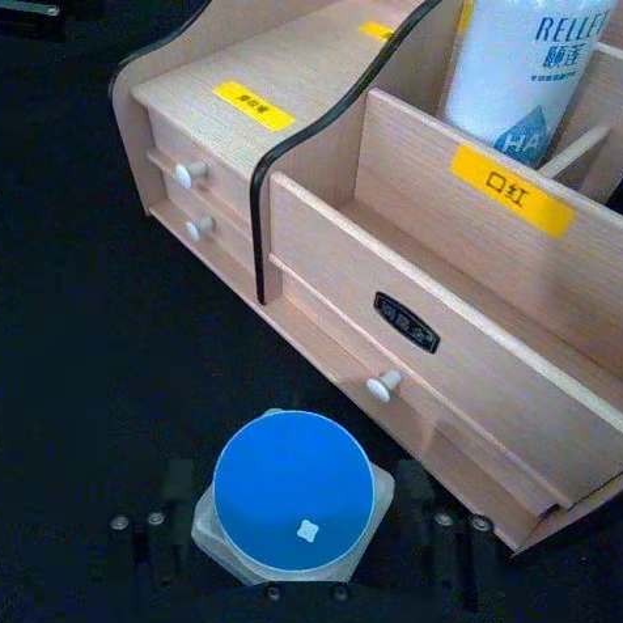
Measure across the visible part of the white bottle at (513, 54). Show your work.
Real span ~ 4.3 cm
Edge pixels: (467, 32), (576, 84)
Span in the image = sqrt((576 - 467)**2 + (84 - 32)**2) = 121 px
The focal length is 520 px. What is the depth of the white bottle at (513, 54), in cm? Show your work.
Depth = focal length * real span / span in the image = 520 * 4.3 / 121 = 18.5 cm
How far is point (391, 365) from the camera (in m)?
0.221
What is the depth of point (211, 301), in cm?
28.5
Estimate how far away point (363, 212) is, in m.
0.261
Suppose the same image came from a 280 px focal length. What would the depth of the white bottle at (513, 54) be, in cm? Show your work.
Depth = focal length * real span / span in the image = 280 * 4.3 / 121 = 10.0 cm
